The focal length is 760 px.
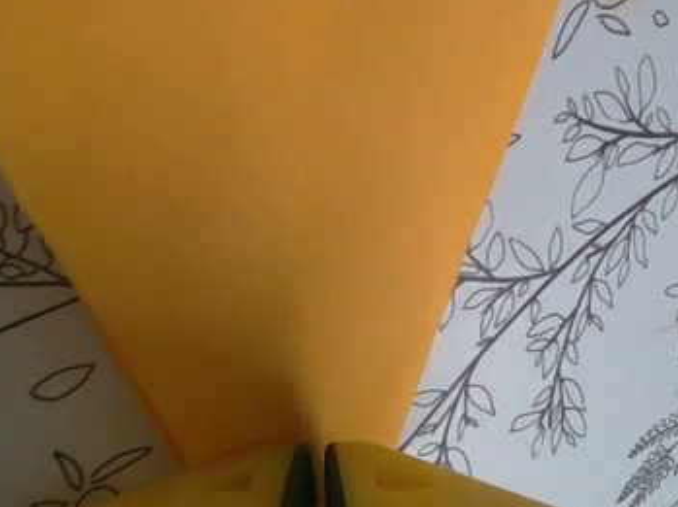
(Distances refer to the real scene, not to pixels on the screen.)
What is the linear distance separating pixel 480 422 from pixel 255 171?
5.2cm

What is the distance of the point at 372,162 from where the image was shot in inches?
3.51

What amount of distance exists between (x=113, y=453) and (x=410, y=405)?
0.128 feet

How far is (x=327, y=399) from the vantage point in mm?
93

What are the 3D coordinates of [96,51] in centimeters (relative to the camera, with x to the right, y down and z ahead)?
(-2.4, -2.0, 7.1)

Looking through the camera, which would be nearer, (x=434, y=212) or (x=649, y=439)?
(x=434, y=212)

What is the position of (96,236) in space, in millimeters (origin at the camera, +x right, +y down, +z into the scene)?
(-25, -2, 75)

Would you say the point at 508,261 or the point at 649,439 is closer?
the point at 508,261

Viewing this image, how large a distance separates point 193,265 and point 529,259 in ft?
0.163

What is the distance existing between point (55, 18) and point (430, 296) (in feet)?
0.183

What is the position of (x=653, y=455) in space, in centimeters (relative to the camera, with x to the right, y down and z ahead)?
(5.2, 3.3, 13.1)

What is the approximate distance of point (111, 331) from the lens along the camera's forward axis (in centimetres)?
7.9

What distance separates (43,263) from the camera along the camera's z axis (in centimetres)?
7.5

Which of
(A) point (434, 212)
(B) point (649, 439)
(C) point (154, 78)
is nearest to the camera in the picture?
(C) point (154, 78)

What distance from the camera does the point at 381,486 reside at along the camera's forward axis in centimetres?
7.9

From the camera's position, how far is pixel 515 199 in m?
0.103

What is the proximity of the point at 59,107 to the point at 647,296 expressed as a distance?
0.093m

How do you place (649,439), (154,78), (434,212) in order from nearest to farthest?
(154,78)
(434,212)
(649,439)

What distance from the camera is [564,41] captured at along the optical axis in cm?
10.1

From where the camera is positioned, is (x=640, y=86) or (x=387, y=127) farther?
(x=640, y=86)

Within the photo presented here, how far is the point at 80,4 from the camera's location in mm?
69

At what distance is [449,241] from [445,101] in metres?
0.018

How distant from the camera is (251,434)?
89 millimetres
